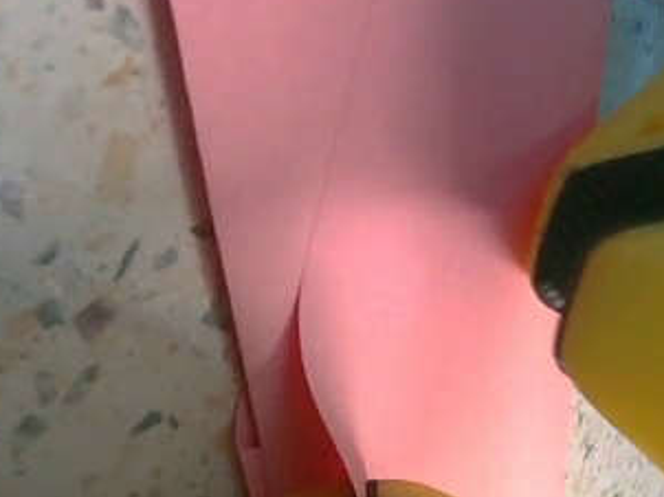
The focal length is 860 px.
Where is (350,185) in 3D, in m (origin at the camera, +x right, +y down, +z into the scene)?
(0.002, -0.006, 0.083)

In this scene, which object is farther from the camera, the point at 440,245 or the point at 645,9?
the point at 645,9

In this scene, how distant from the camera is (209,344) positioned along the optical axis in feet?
0.25

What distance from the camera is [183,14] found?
6.3 cm

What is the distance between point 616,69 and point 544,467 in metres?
0.06

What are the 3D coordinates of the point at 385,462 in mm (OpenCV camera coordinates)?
(6, 25, 100)

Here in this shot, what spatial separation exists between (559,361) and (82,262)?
44 mm

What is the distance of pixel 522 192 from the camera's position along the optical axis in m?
0.11

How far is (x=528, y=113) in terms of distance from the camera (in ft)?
0.35

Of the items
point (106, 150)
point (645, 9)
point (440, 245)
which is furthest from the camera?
point (645, 9)

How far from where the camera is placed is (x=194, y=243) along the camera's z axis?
71 millimetres

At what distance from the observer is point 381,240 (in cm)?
8.9

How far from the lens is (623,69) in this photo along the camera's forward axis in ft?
0.42

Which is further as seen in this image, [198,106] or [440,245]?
[440,245]

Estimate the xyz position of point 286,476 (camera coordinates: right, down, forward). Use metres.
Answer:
(-0.004, 0.023, 0.086)

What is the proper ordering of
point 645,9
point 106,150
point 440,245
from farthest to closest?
point 645,9 > point 440,245 > point 106,150

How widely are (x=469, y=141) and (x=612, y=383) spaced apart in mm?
33

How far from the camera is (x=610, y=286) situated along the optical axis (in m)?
0.07

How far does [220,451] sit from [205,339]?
0.040ft

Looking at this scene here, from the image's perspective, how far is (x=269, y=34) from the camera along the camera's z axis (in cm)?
7.0

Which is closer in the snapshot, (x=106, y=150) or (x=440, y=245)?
(x=106, y=150)

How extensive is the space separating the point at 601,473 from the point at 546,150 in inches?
3.39
